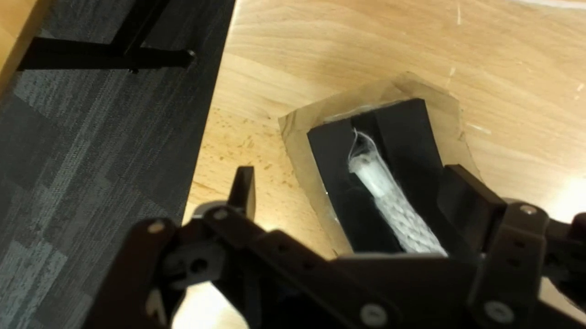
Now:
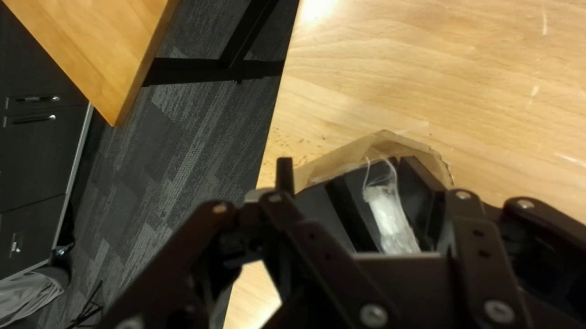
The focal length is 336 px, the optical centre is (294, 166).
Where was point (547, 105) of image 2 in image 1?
[461, 83]
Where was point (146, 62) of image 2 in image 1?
[25, 39]
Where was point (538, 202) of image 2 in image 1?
moved
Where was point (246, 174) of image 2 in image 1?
[145, 174]
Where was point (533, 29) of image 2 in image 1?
[450, 19]
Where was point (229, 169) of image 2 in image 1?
[123, 170]
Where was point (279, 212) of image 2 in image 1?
on the gripper
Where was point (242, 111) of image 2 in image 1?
[136, 105]
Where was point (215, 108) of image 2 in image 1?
[102, 101]
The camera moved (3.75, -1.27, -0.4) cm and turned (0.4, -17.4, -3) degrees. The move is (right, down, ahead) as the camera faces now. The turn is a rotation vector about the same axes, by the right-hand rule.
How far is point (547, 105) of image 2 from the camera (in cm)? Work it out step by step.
In image 1: (461, 83)
Lens distortion: small
Corrected for the turn = (461, 83) rotated by (-0.4, 17.4, 3) degrees = (622, 80)
Disparity in x = 622 − 547 = 75 px
Pixels from centre = 622 − 294 = 328 px
Depth = (focal length × move right − pixels from centre × move ahead) / disparity = (336 × 3.75 − 328 × (-0.4)) / 75 = (1260 − (-131.2)) / 75 = 1391.2 / 75 = 18.5 cm
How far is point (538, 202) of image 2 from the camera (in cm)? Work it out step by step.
In image 1: it moved, so can't triangulate
Estimated depth ≈ 11.8 cm
